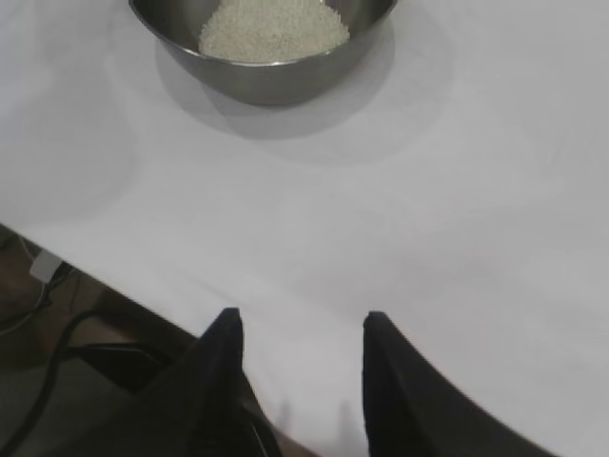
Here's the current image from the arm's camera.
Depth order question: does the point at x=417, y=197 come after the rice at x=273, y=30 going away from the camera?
No.
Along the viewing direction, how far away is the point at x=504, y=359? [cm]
26.7 cm.
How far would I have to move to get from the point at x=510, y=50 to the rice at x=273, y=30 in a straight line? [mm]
173 mm.
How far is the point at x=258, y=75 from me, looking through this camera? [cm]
27.7 cm.
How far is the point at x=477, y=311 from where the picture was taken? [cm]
27.8 cm.
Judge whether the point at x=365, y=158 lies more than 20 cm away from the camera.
Yes.
